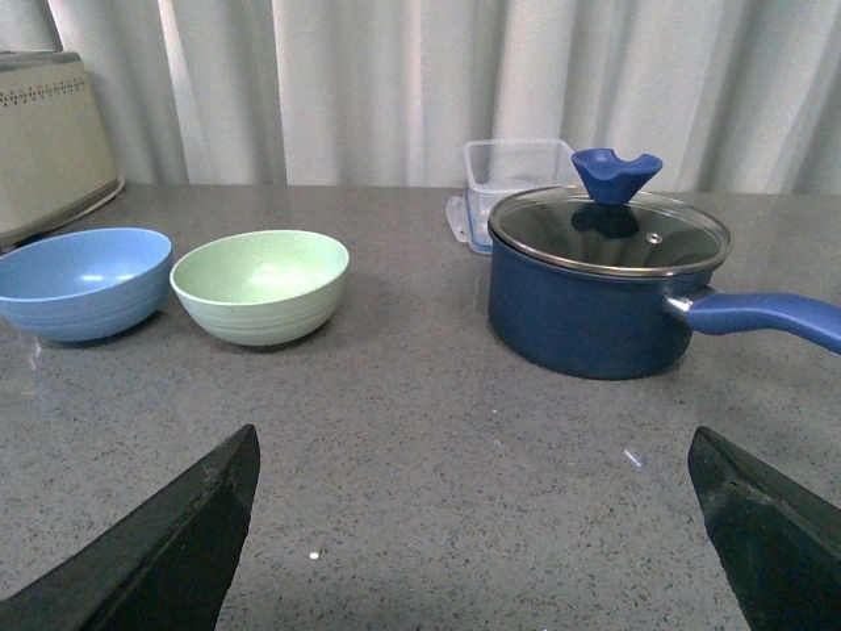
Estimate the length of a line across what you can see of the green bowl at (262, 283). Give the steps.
Real span ≈ 12.3 cm
Edge pixels: (172, 288), (343, 288)
Span in pixels = 343 − 172 = 171 px
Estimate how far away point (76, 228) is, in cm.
62.8
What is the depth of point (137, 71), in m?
0.720
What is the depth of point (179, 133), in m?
0.754
